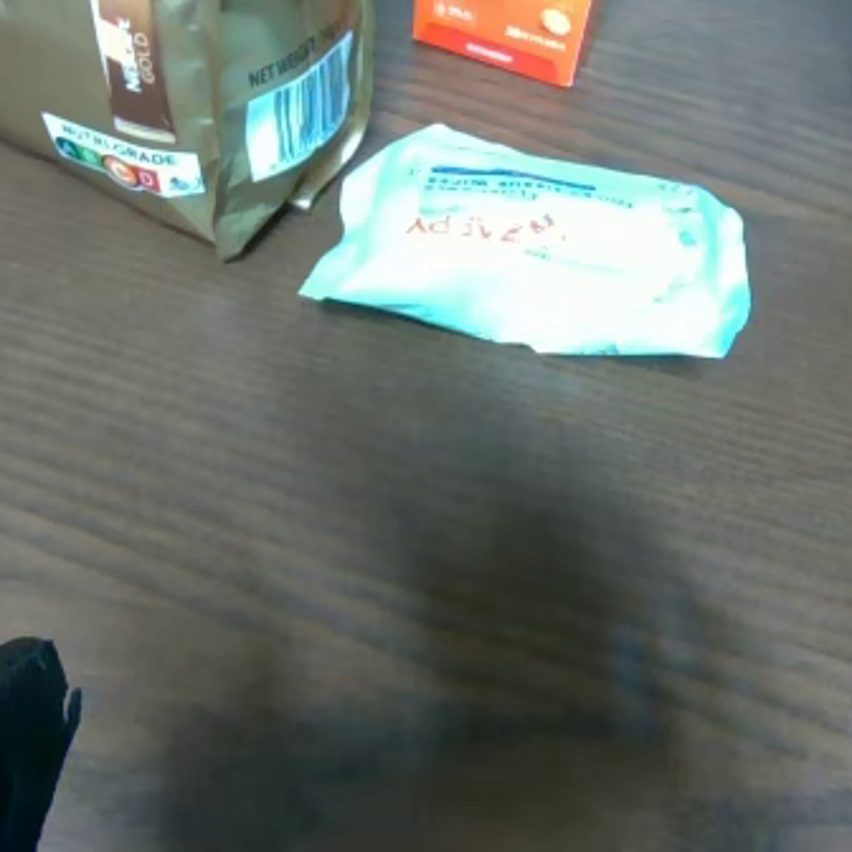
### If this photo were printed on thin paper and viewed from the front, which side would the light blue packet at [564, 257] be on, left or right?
right

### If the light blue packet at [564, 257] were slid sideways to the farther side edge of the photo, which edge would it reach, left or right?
left

